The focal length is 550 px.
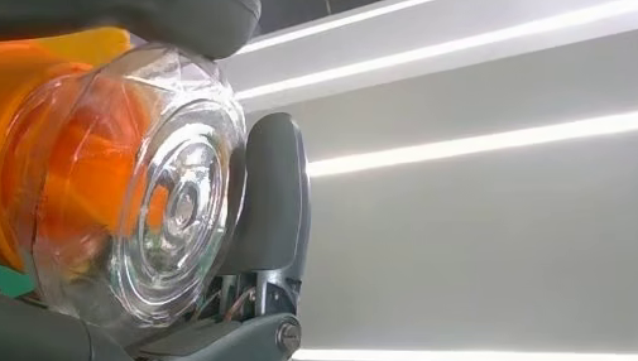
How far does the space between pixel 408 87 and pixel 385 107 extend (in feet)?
0.207

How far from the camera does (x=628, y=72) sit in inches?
42.70

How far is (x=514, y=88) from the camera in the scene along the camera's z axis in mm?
1145

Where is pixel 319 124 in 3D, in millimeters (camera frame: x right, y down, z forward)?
(-4, -127, 1274)

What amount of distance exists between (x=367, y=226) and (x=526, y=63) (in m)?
0.484

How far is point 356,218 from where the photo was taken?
52.17 inches

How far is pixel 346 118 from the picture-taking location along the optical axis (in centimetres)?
125.2

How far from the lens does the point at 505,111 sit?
3.817ft

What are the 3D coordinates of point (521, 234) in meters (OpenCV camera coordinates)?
(0.440, 0.121, 1.241)

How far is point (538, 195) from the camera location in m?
1.199

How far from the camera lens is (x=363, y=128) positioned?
4.096 ft

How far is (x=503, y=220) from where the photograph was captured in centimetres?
123.8

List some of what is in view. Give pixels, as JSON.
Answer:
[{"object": "clear cap", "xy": [156, 211]}]

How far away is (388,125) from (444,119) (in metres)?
0.116
